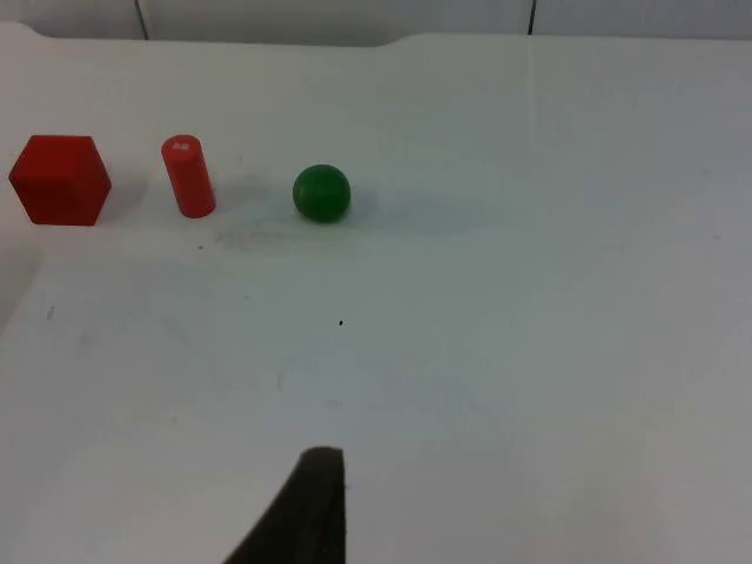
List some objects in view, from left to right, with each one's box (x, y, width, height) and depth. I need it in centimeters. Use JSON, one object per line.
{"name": "red cube", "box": [9, 135, 101, 91], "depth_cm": 52.2}
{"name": "red cylinder", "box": [161, 135, 54, 84], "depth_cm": 51.8}
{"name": "green ball", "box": [293, 164, 57, 59], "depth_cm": 53.1}

